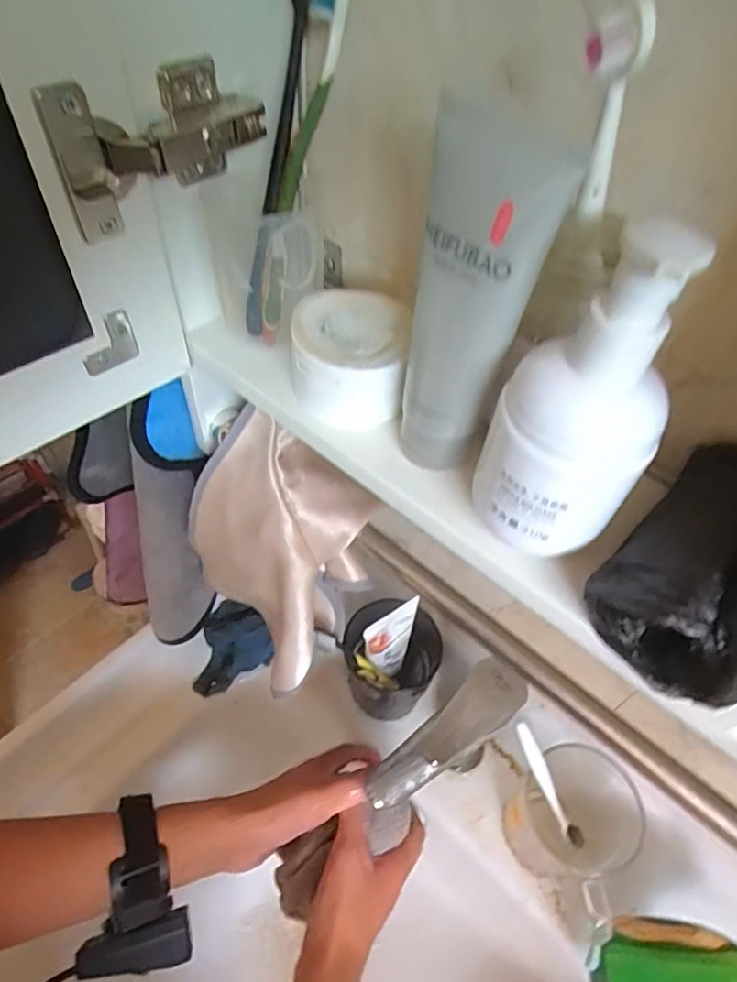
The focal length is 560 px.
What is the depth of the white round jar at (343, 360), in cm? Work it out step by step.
Edge pixels: (351, 289), (351, 431)
Actual size ≈ 7.5 cm
Apparent size = 431 - 289 = 142 px
Depth = focal length * actual size / apparent size = 560 * 7.5 / 142 = 29.6 cm
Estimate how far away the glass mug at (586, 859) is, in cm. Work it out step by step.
Edge pixels: (559, 743), (592, 971)
Actual size ≈ 18.8 cm
Apparent size = sqrt((592 - 559)^2 + (971 - 743)^2) = 230 px
Depth = focal length * actual size / apparent size = 560 * 18.8 / 230 = 45.8 cm
